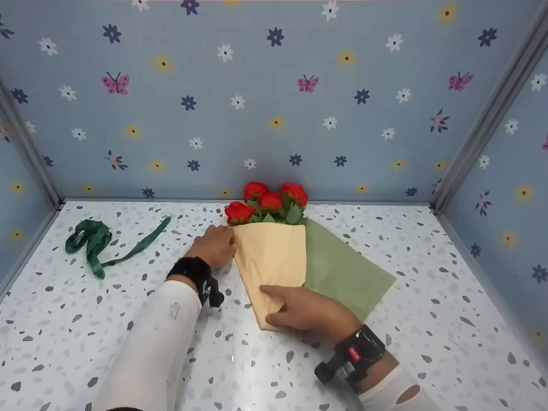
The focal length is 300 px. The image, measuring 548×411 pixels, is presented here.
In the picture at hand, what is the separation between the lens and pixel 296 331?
23.89 inches

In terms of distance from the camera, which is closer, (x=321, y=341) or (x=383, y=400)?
(x=383, y=400)

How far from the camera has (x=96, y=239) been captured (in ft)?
2.389

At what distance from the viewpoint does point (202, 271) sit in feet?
1.873

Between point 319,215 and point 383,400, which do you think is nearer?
point 383,400

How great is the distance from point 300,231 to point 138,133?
19.92 inches

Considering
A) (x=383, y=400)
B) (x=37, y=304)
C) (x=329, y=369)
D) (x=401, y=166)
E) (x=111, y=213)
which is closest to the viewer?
(x=383, y=400)

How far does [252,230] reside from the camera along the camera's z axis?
788 mm

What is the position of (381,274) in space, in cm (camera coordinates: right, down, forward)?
(26.1, 17.0, 75.6)

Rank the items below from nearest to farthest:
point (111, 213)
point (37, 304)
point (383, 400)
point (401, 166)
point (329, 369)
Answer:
point (383, 400) → point (329, 369) → point (37, 304) → point (111, 213) → point (401, 166)

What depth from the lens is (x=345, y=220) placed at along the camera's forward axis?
890 millimetres

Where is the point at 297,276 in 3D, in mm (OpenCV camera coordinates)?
(52, 161, 687)

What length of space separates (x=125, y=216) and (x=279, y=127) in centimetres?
49.9

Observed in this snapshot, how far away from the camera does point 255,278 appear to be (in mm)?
705

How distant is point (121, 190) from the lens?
2.975 feet

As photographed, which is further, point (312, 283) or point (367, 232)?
point (367, 232)

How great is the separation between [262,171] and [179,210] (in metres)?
0.269

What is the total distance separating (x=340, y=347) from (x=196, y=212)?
531 millimetres

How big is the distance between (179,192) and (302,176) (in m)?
0.382

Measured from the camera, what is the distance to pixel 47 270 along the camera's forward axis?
0.677 meters

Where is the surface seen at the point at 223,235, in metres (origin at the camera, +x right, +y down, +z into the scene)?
(-0.121, 0.073, 0.719)

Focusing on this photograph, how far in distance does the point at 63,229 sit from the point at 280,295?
0.612m

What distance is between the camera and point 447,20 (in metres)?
0.685
